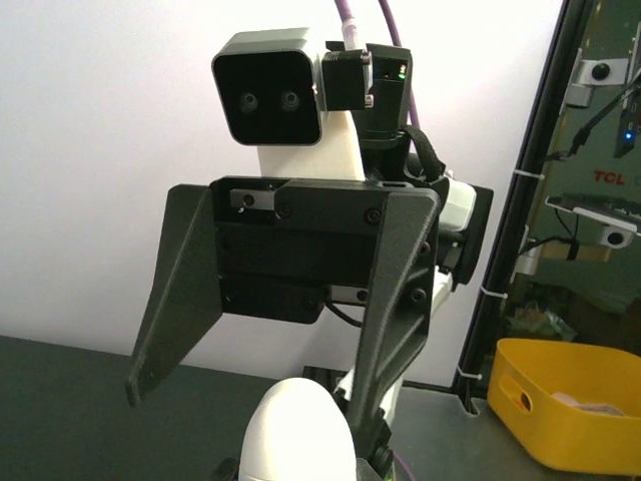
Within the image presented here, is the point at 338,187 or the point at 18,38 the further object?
the point at 18,38

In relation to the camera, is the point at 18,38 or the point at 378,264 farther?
the point at 18,38

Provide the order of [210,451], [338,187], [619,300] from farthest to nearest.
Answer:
[619,300] → [210,451] → [338,187]

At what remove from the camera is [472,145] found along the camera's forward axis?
2.363 ft

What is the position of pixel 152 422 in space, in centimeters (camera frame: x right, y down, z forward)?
(-23.9, 25.9, 60.4)

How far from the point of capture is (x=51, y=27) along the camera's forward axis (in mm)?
658

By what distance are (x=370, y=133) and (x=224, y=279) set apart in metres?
0.126

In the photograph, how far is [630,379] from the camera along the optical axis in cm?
82.4

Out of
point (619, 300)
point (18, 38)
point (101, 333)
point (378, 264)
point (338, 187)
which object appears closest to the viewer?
point (378, 264)

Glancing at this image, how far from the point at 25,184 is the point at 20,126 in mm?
98

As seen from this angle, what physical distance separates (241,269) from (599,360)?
34.35 inches

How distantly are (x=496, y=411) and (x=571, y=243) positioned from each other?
31.8 centimetres

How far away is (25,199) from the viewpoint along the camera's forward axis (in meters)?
0.730

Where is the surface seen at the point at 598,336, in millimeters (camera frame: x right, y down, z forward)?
(1805, 623, 2912)

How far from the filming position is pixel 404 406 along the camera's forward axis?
756mm

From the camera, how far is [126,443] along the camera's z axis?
1.826ft

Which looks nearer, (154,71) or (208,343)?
(154,71)

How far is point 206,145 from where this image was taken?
0.711 m

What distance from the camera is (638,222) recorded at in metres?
0.608

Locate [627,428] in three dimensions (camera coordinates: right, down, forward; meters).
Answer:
(0.429, 0.263, 0.627)

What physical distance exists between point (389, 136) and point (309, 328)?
1.898 feet

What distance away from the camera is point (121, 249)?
75.7 cm

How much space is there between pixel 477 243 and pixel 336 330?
13.26 inches
